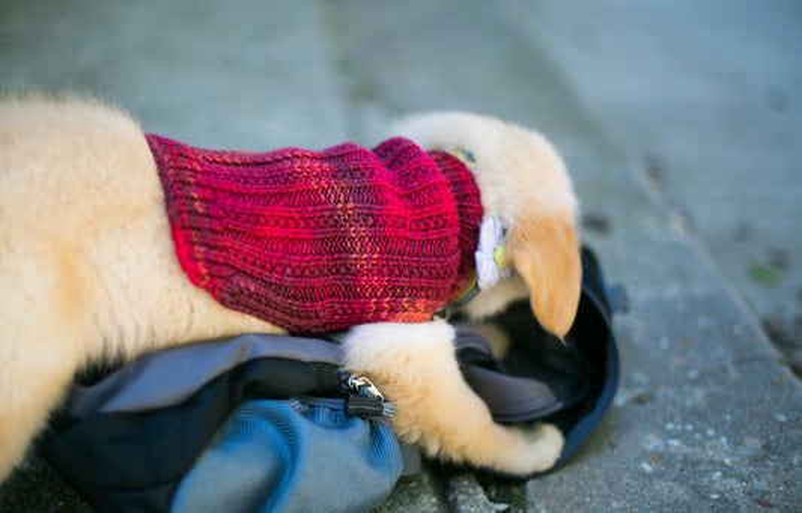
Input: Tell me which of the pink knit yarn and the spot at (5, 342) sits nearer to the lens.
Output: the spot at (5, 342)
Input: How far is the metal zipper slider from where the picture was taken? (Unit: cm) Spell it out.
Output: fifty-nine centimetres
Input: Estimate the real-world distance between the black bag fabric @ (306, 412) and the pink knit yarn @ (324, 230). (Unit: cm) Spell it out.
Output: thirteen centimetres
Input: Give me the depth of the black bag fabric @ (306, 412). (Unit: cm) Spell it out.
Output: fifty-eight centimetres
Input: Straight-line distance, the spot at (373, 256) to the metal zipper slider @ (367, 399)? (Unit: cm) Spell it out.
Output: eleven centimetres
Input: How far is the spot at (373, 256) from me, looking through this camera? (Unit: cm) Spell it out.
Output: sixty centimetres
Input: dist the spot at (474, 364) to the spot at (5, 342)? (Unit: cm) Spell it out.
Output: thirty-seven centimetres
